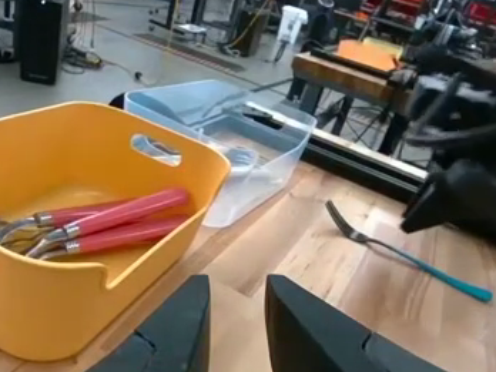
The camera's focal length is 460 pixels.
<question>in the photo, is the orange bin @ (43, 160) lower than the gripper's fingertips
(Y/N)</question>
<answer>N.</answer>
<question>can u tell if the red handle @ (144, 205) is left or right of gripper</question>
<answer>Left.</answer>
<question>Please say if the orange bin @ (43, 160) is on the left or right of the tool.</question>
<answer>Left.</answer>
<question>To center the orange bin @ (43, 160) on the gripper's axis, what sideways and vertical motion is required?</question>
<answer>Left: 5.2 inches, down: 1.0 inches.</answer>
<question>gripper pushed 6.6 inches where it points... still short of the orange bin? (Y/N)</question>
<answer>Y.</answer>
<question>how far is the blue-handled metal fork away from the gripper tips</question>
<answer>16.0 inches.</answer>
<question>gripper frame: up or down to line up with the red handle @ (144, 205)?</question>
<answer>Down.</answer>
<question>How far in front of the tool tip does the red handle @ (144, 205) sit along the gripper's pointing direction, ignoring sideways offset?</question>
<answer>9.1 inches.</answer>
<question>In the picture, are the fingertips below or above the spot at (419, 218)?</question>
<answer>Below.</answer>
